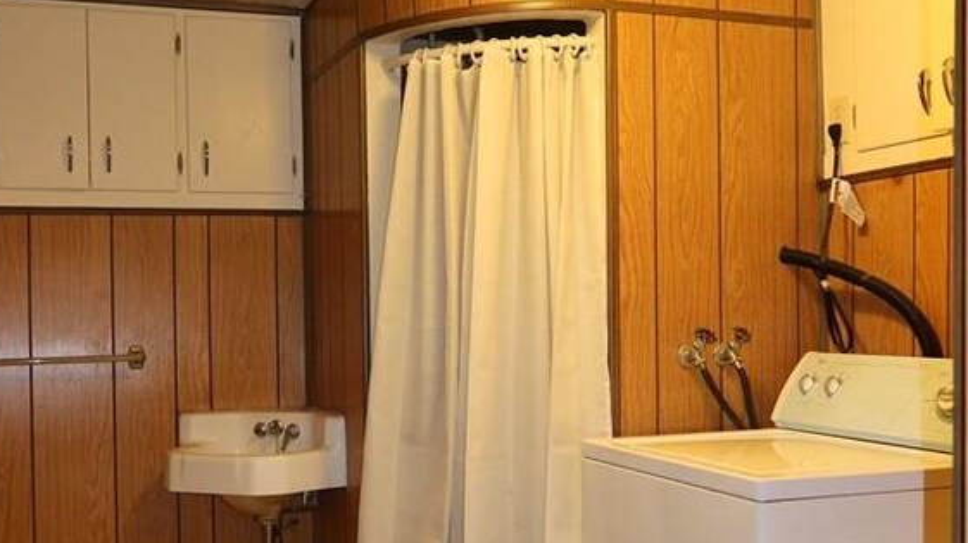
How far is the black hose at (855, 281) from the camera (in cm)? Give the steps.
Opposite edges: (781, 246), (942, 352)
Real size ≈ 45.2 cm
Apparent size = √((942 − 781)² + (352 − 246)²) = 193 px
Focal length ≈ 1120 px
Depth = focal length × real size / apparent size = 1120 × 45.2 / 193 = 262.3 cm
